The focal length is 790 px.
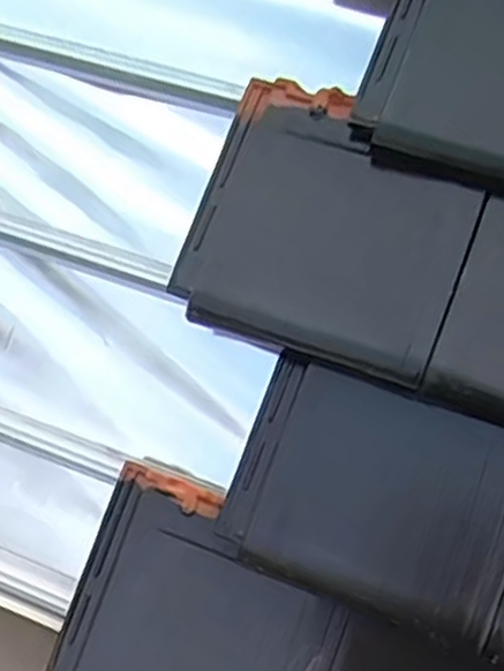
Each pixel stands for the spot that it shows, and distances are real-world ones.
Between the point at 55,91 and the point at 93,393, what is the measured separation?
0.489 metres

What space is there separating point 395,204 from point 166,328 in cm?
37.9

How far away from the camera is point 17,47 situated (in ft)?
4.128

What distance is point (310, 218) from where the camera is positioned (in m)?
1.103

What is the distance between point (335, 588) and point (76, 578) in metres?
0.391

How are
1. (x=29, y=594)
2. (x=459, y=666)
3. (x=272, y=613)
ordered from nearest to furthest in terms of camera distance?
(x=459, y=666), (x=272, y=613), (x=29, y=594)

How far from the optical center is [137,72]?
121.7cm

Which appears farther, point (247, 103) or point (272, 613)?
point (247, 103)

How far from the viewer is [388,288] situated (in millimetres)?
1070

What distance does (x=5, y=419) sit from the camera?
1.156 metres

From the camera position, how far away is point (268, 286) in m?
1.102

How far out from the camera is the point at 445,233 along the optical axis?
1052mm

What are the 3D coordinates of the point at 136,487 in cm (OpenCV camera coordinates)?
(-16.0, 21.1, 107.7)

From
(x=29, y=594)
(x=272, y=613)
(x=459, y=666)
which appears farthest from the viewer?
(x=29, y=594)

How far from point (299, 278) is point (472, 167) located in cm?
26.7

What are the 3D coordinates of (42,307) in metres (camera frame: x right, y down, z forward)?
(-0.332, -0.044, 1.236)

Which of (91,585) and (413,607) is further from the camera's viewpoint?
(91,585)

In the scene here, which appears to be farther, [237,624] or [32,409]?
[32,409]

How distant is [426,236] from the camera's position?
105.6 cm

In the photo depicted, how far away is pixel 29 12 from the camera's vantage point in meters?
1.340

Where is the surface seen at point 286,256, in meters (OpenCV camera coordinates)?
(0.048, -0.109, 1.101)

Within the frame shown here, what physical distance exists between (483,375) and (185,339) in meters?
0.437

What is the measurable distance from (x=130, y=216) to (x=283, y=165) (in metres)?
0.296
